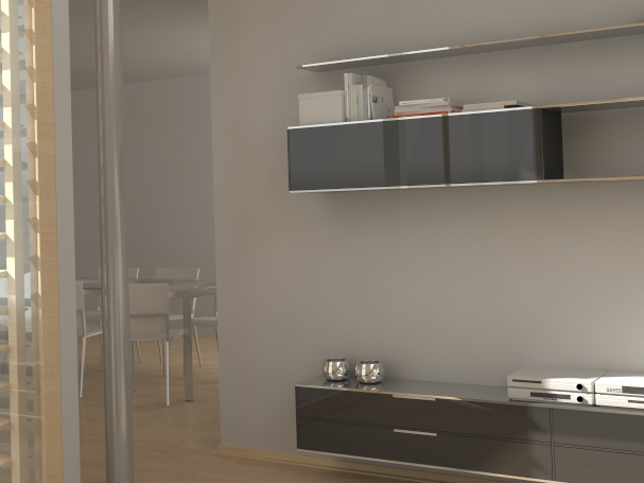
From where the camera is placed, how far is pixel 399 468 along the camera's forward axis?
4.51 metres

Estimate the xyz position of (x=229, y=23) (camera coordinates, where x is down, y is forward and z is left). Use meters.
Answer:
(-1.15, 4.88, 0.49)

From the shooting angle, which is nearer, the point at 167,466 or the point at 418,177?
the point at 418,177

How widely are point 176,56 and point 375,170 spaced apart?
4.76 meters

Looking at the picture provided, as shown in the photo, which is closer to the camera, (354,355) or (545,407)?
(545,407)

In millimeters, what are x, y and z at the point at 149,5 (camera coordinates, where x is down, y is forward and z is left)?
(-1615, 6327, 1185)

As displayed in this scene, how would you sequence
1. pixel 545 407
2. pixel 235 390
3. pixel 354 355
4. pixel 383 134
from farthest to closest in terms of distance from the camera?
pixel 235 390 → pixel 354 355 → pixel 383 134 → pixel 545 407

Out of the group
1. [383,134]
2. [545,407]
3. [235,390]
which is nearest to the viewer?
[545,407]

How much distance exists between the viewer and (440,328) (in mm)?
4387

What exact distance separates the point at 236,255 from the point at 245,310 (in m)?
0.29

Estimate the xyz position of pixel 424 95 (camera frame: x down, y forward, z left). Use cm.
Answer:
(-68, 437, -48)

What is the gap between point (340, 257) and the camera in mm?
4628

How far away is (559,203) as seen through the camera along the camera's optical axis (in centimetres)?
409

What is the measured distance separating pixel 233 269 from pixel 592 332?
1.84 meters

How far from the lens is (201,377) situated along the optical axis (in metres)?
7.31

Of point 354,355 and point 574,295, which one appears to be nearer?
point 574,295

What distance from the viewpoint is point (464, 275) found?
4.32 metres

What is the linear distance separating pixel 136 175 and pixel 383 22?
6130 mm

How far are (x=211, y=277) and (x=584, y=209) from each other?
6.09m

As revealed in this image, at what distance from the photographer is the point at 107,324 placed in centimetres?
418

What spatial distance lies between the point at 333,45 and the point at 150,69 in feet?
16.2

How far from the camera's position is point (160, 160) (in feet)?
32.6

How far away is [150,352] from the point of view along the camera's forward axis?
340 inches
